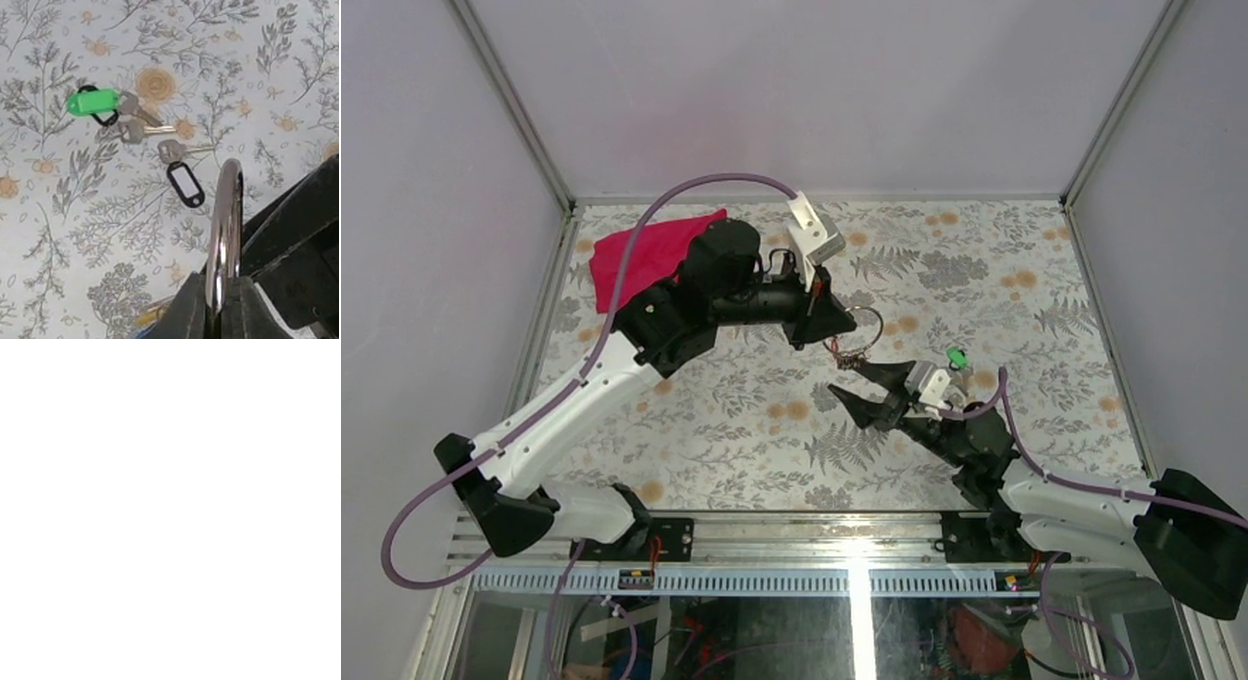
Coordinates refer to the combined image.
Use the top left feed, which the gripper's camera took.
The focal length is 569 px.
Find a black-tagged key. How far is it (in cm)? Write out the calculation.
Position in the image: (182, 184)
Edge pixels: (171, 162), (200, 208)
Apparent size = sqrt((200 - 171)^2 + (208 - 162)^2) = 54 px
True size: about 5.1 cm
Depth = focal length * true size / apparent size = 569 * 5.1 / 54 = 53.7 cm
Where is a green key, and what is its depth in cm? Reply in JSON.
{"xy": [95, 104], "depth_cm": 53.1}
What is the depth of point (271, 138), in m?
0.570
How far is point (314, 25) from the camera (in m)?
0.637
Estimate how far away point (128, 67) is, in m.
0.561
